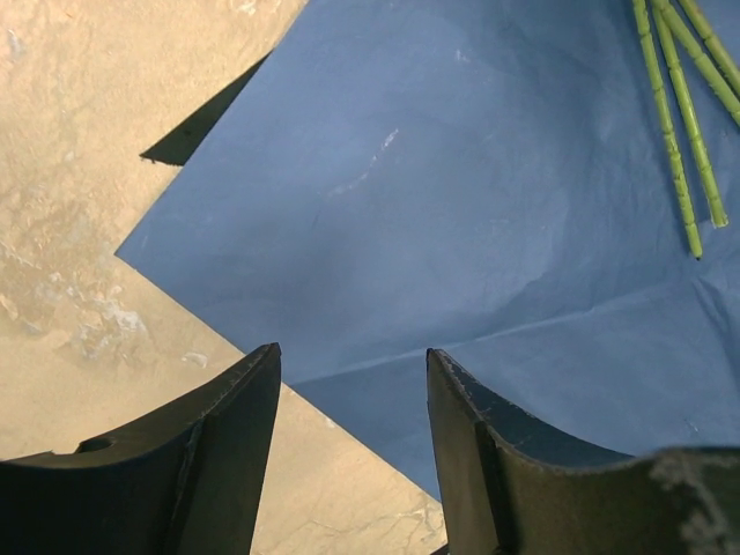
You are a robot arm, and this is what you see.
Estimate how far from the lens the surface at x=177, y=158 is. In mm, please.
224 mm
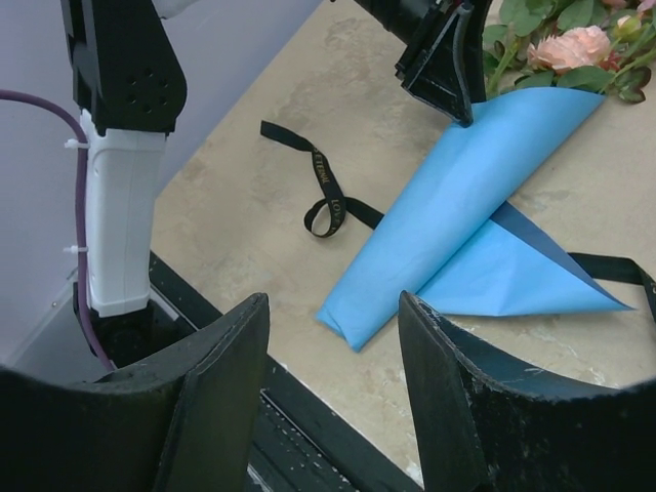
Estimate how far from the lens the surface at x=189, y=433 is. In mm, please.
68 mm
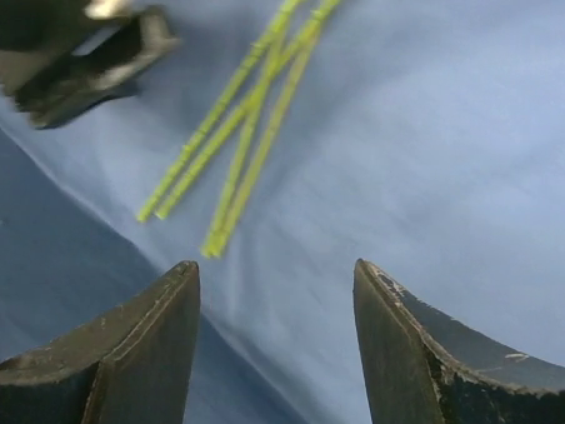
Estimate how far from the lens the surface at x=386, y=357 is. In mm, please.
101 mm
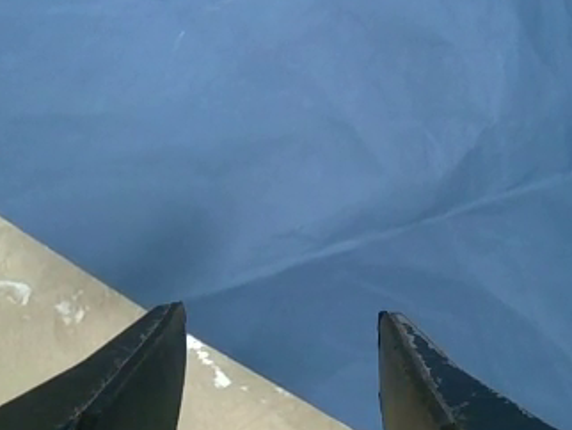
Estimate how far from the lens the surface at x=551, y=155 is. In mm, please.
269 mm
